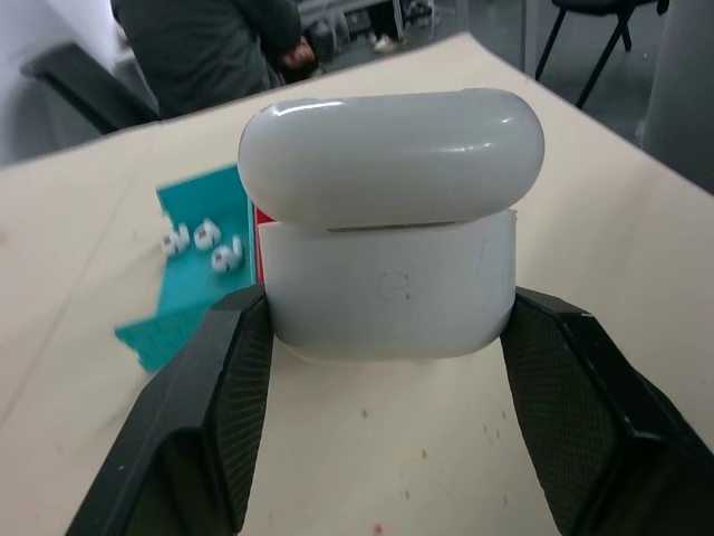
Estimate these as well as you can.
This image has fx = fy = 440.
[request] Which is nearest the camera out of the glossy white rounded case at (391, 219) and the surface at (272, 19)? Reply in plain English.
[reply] Of the glossy white rounded case at (391, 219) and the surface at (272, 19), nearest the camera position is the glossy white rounded case at (391, 219).
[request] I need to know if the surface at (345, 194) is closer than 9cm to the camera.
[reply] Yes.
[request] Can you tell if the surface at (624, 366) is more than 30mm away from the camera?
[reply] Yes.
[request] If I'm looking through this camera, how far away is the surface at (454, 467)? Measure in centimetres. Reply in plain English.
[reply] The surface at (454, 467) lies at roughly 16cm from the camera.
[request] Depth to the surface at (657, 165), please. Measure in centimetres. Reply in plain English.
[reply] Relative to the camera, the surface at (657, 165) sits at a depth of 28cm.
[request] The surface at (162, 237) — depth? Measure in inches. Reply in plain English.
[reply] The surface at (162, 237) has a depth from the camera of 14in.
